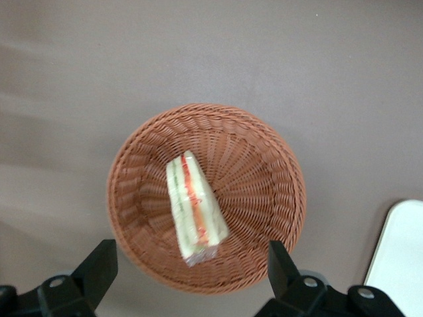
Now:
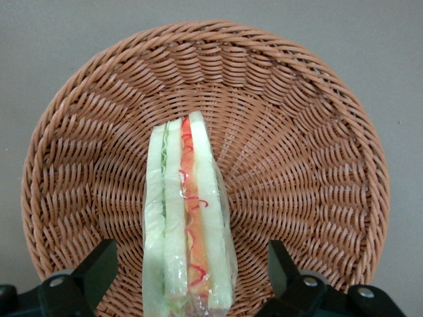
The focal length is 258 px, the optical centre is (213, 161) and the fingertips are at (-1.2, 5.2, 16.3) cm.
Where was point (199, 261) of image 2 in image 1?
[202, 227]
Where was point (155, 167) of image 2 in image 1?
[172, 187]
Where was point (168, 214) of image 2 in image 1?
[183, 209]
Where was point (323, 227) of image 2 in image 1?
[274, 218]
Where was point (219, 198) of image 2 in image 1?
[206, 196]
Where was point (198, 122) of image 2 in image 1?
[190, 157]
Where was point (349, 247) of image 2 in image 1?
[284, 230]
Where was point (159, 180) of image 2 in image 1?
[175, 194]
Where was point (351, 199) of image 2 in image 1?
[288, 203]
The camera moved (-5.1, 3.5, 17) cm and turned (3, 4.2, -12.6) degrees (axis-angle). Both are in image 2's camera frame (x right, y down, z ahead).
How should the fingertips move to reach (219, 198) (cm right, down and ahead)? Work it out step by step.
Same point in image 1: (206, 196)
Lens distortion: small
With the camera's turn undone = (206, 196) rotated by (-3, -4.2, 12.6) degrees = (178, 206)
Parallax in x = 178 - 219 = -41 px
Pixels from centre = 178 - 213 = -35 px
Depth = (focal length * move right - pixels from centre * move ahead) / parallax = (258 * (-5.1) - (-35) * 17) / (-41) = (-1315.8 - (-595)) / (-41) = -720.8 / (-41) = 17.6 cm
Right of the camera = (x - centre x) * depth / focal length = (219 - 213) * 17.6 / 258 = 0.4 cm
Down from the camera = (y - centre y) * depth / focal length = (198 - 161) * 17.6 / 258 = 2.5 cm
From the fingertips = (right, down, depth) - fingertips = (0.4, 2.5, 17.6) - (-1.2, 5.2, 16.3) = (1.6, -2.7, 1.3) cm
Would closing now pinch that exact spot? no
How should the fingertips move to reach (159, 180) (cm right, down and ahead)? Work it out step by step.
Same point in image 1: (175, 194)
Lens distortion: small
With the camera's turn undone = (175, 194) rotated by (-3, -4.2, 12.6) degrees = (147, 197)
Parallax in y = 197 - 180 = 17 px
Pixels from centre = 197 - 161 = 36 px
Depth = (focal length * move down - pixels from centre * move ahead) / parallax = (258 * 3.5 - 36 * 17) / 17 = (903 - 612) / 17 = 291 / 17 = 17.1 cm
Right of the camera = (x - centre x) * depth / focal length = (159 - 213) * 17.1 / 258 = -3.6 cm
Down from the camera = (y - centre y) * depth / focal length = (180 - 161) * 17.1 / 258 = 1.3 cm
From the fingertips = (right, down, depth) - fingertips = (-3.6, 1.3, 17.1) - (-1.2, 5.2, 16.3) = (-2.4, -3.9, 0.8) cm
Would closing now pinch that exact spot? no
